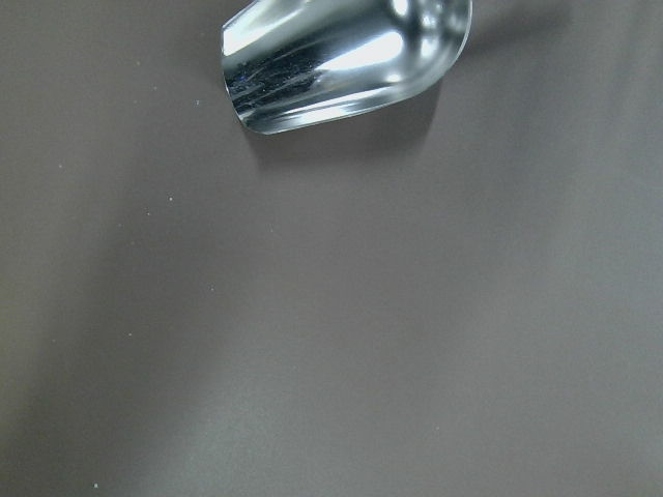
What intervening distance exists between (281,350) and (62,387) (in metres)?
0.133

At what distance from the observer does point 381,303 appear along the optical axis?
0.296 metres

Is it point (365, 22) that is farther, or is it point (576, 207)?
point (576, 207)

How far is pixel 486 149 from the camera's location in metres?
0.300

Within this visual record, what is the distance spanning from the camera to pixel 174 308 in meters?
0.292

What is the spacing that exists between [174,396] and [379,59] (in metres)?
0.233

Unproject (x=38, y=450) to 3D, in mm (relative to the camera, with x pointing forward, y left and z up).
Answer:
(287, 177, -123)

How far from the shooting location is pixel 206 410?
0.953 feet

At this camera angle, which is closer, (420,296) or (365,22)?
(365,22)

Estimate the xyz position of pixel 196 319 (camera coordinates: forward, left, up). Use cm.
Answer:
(29.2, 8.3, -4.4)

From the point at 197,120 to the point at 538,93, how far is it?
0.213m

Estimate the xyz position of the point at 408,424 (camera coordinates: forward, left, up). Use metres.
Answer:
(0.294, -0.047, -0.109)

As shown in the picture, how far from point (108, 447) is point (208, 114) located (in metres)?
0.211

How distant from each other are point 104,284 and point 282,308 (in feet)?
0.357

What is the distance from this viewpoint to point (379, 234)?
0.973 feet

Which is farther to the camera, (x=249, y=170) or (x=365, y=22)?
(x=249, y=170)

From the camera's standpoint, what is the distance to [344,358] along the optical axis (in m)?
0.294

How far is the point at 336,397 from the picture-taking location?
11.55 inches

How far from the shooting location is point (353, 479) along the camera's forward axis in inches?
11.51

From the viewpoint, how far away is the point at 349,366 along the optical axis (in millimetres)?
294

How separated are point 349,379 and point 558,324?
0.135 m
